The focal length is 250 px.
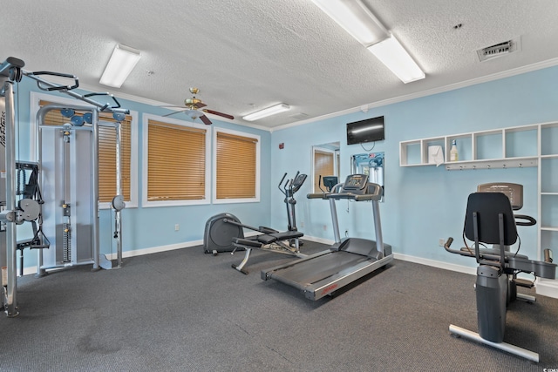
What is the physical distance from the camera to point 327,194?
3.76 meters

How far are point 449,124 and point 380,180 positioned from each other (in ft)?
4.46

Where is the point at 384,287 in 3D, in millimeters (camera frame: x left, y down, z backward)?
(-1290, 1241, -3061)

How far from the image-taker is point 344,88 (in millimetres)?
3906

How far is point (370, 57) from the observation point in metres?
2.97

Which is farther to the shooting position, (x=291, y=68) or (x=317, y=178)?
(x=317, y=178)

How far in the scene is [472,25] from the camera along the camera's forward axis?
2350 mm

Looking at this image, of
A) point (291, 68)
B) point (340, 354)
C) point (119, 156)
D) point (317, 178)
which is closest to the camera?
point (340, 354)

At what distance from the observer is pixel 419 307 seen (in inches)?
99.6

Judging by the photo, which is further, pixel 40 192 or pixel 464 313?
pixel 40 192

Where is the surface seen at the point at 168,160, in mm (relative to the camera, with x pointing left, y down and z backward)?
(2115, -485, -4781)

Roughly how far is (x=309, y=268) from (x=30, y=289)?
3.33 metres

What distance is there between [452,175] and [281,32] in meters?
3.19

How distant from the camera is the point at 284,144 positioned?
247 inches

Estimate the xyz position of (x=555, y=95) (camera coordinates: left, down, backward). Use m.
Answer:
(-3.33, -1.09, -3.00)

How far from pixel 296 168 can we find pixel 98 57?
163 inches

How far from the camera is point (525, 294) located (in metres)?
2.70

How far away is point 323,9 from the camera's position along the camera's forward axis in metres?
2.02

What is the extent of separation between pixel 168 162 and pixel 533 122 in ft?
18.2

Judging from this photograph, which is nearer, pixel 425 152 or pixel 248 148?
pixel 425 152

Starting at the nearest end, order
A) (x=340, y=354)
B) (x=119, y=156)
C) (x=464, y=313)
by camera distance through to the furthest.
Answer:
(x=340, y=354) < (x=464, y=313) < (x=119, y=156)

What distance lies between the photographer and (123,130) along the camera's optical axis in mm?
4277

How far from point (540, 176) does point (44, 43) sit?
18.7 feet
